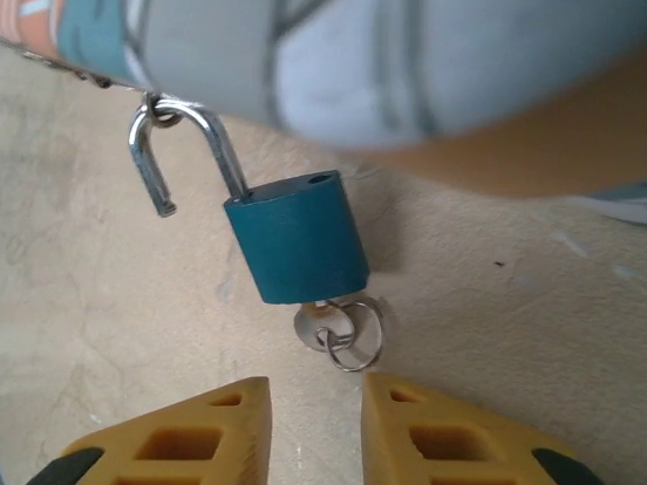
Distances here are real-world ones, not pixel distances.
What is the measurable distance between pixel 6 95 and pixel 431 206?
1.275ft

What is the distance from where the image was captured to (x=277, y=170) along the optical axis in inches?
4.96

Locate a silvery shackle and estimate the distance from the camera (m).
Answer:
(223, 150), 0.092 m

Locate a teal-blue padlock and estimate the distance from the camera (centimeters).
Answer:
[297, 240], 8.7 centimeters

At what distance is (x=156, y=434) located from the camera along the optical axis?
71 mm

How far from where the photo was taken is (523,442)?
0.219ft

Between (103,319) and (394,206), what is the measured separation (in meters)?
0.16

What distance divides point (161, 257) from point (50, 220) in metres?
0.13

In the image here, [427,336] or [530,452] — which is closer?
[530,452]

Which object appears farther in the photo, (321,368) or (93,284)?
(93,284)

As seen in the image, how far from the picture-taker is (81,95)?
235mm

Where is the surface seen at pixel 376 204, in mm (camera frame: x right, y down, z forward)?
(12, -9, 102)

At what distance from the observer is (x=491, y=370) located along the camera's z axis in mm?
83

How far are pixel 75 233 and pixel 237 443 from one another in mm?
200

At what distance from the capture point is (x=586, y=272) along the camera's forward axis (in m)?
0.07

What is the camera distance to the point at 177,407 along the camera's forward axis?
7.8cm

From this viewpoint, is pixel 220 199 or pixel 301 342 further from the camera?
pixel 220 199

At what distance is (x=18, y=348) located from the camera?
28.7 cm

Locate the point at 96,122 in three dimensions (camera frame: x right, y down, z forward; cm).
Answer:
(-11.0, -5.8, 21.8)
